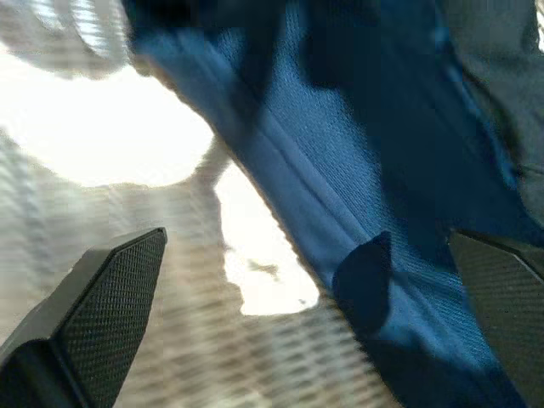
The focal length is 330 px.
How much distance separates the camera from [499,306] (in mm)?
84

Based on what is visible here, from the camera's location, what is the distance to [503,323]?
81 millimetres

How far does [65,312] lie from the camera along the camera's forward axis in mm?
62

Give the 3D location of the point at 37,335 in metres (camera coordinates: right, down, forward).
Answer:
(-0.041, 0.022, 0.057)

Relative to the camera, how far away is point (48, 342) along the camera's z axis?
5.7 centimetres

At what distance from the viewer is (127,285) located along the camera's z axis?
0.09 m

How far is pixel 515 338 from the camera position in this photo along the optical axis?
7.8 cm

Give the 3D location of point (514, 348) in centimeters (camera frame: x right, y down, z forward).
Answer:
(5.7, 3.4, 7.8)

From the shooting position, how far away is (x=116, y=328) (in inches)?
3.09

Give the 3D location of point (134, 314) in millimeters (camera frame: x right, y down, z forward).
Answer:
(-37, 29, 89)

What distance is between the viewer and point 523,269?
0.253ft

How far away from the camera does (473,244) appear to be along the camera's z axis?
0.09 meters
